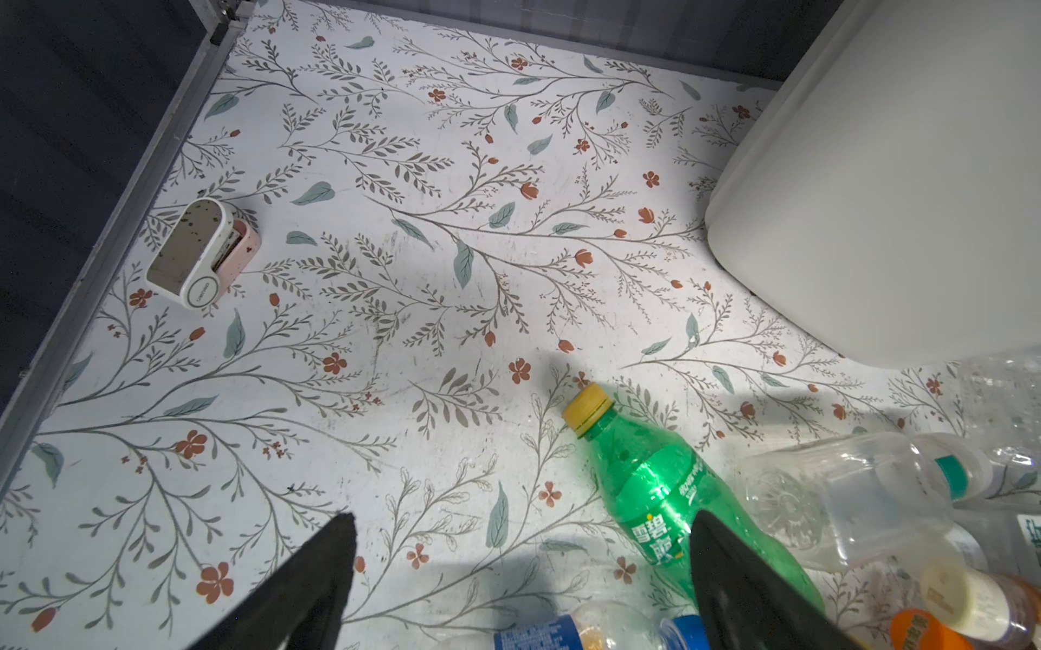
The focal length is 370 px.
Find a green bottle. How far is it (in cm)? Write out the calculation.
Pixel: (659, 483)
Opposite edges: (643, 554), (723, 481)
Span in pixels = √((723 − 643)² + (554 − 481)²) = 108 px
True span ≈ 5.8 cm
Distance = focal length × true span ÷ span in pixels = 370 × 5.8 ÷ 108 = 19.9 cm
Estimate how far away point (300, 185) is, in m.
0.293
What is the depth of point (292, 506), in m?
0.220
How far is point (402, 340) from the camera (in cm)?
26.2
